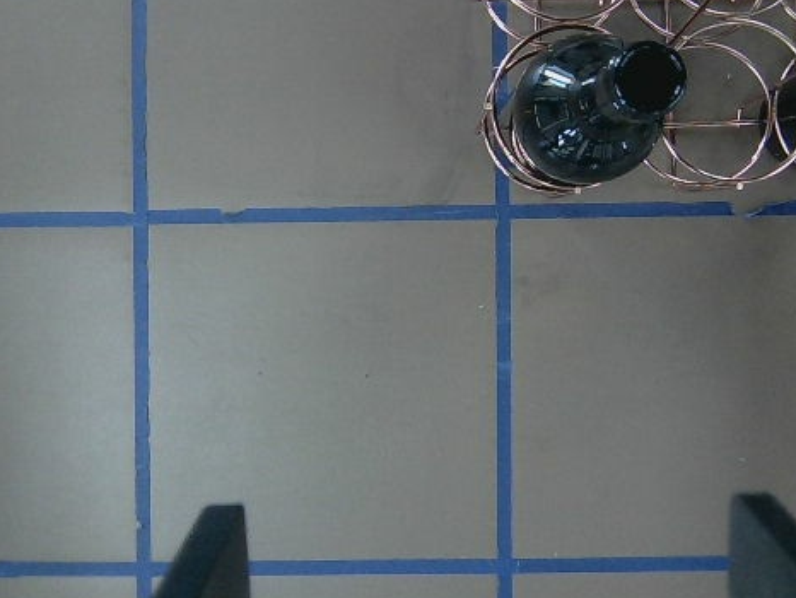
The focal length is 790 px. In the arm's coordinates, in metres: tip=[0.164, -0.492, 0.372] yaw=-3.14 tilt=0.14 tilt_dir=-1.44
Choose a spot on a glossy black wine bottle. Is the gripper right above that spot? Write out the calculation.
Glossy black wine bottle: pixel (634, 79)
Going straight down, the gripper lands at: (454, 335)
Error right in the picture ≈ 0.061 m
Error up in the picture ≈ 0.115 m
Picture right, in the arm's axes = (cos(yaw), sin(yaw)) = (cos(-3.14), sin(-3.14)) = (-1.000, -0.002)
Picture up, in the arm's axes = (-sin(yaw), cos(yaw)) = (0.002, -1.000)
Move = error right * picture right + error up * picture up = 0.061 * (-1.000, -0.002) + 0.115 * (0.002, -1.000) = (-0.061, -0.115) m
Goal = tip + move = (0.164, -0.492) + (-0.061, -0.115) = (0.103, -0.607) m
Length of the move = sqrt((-0.061)^2 + (-0.115)^2) = 0.130 m
Lined up (within 0.02 m)? 0.130 >= 0.02, so no
